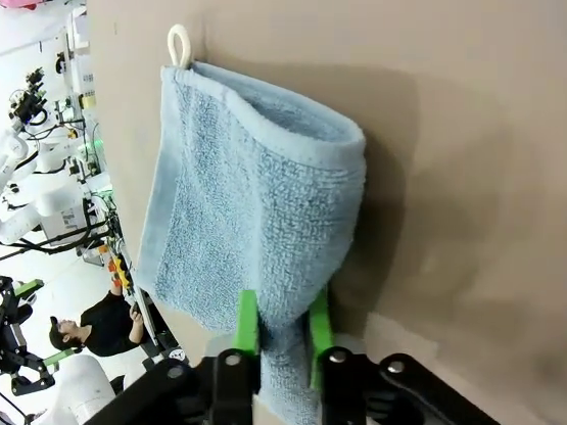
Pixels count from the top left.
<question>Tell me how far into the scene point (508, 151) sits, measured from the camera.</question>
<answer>Approximately 8.5 cm.</answer>
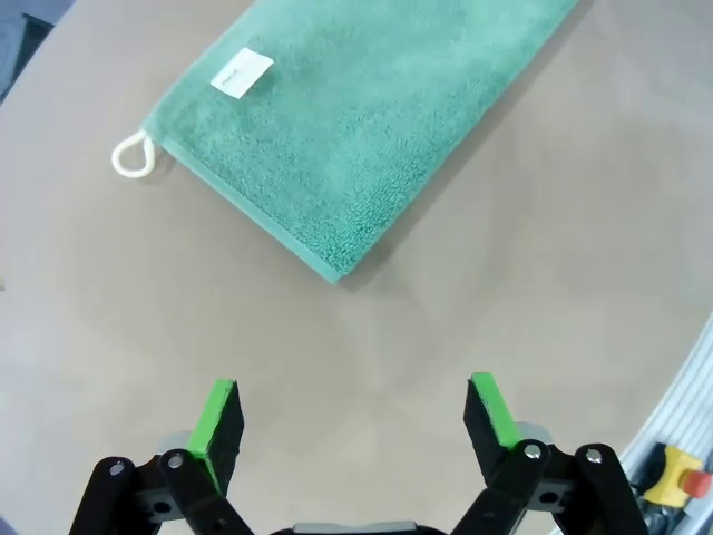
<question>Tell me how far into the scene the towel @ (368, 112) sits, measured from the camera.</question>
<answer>Approximately 22.9 cm.</answer>
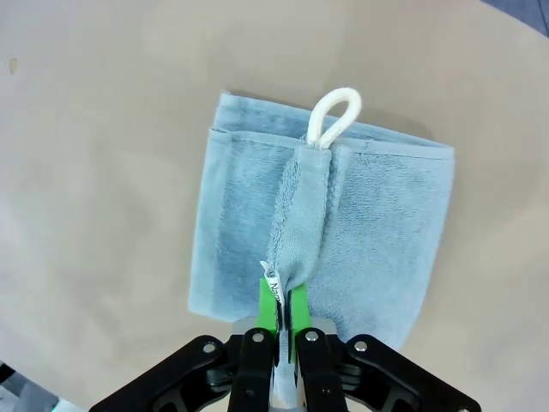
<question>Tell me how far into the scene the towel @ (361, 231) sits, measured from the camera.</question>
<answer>Approximately 20.5 cm.</answer>
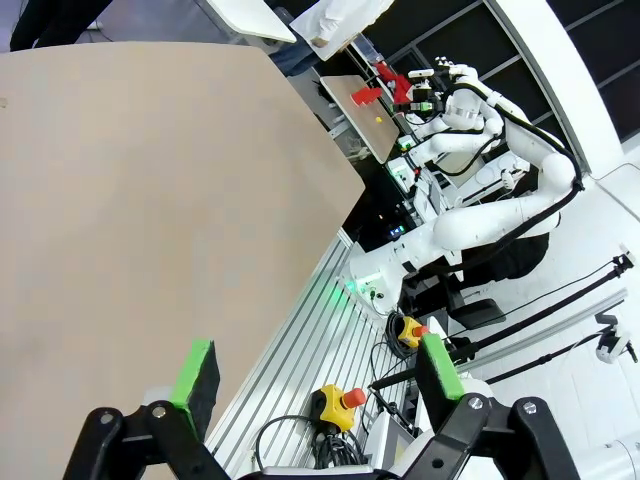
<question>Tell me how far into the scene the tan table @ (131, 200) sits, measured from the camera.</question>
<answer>Approximately 43.0 cm.</answer>
